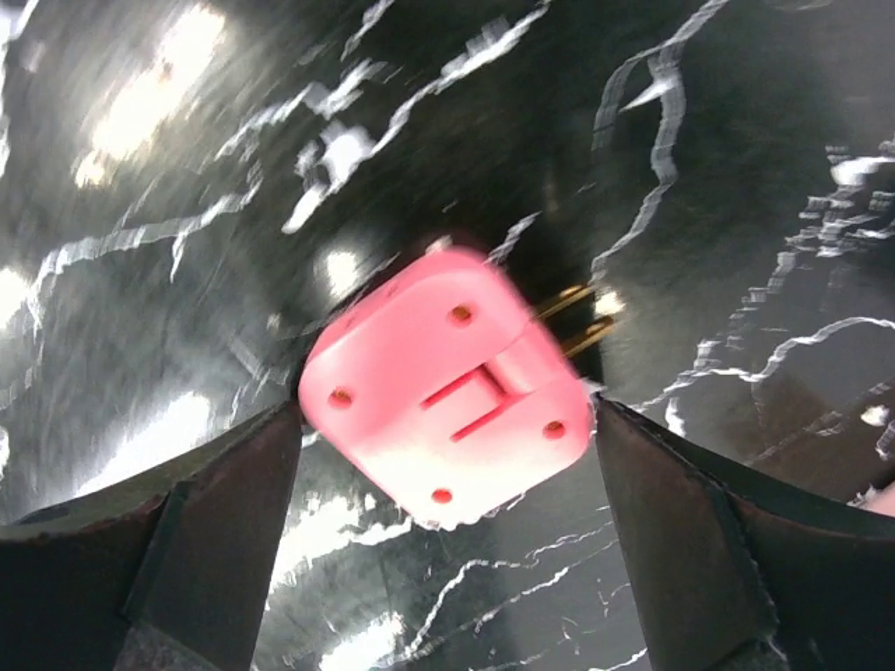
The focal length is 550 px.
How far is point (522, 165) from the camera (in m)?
0.12
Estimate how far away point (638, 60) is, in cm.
11.3
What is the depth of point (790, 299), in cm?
14.0
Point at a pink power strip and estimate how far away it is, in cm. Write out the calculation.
Location: (437, 383)
Endpoints: (354, 463), (542, 326)
Apparent span = √((542 - 354)² + (463 - 326)²) = 233 px
Actual span ≈ 5.9 cm
Distance from the camera = focal length × actual span / apparent span = 550 × 5.9 / 233 = 13.9 cm
